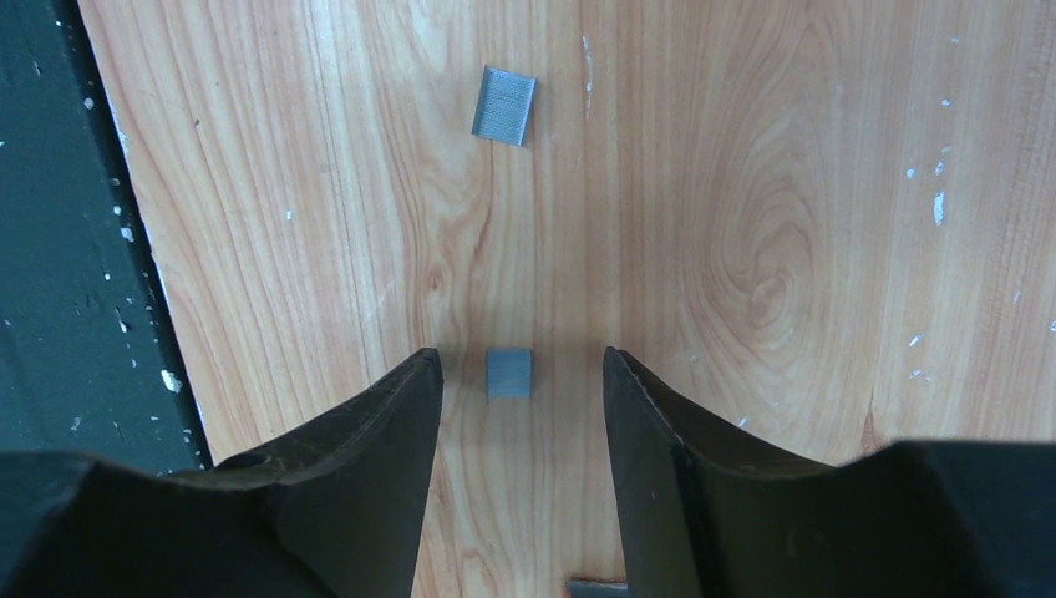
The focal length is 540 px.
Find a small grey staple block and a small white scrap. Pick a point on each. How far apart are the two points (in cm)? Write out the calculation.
Small grey staple block: pixel (507, 360), depth ≈ 15.1 cm
Small white scrap: pixel (173, 385), depth ≈ 15.1 cm
Offset across the image ≈ 9.6 cm
Depth offset = 15.1 − 15.1 = 0.0 cm
Distance = √(offset across the image² + depth offset²) = √(9.6² + 0.0²) = 9.6 cm
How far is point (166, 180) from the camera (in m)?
0.135
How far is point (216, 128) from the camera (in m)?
0.132
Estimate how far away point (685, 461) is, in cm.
7.1
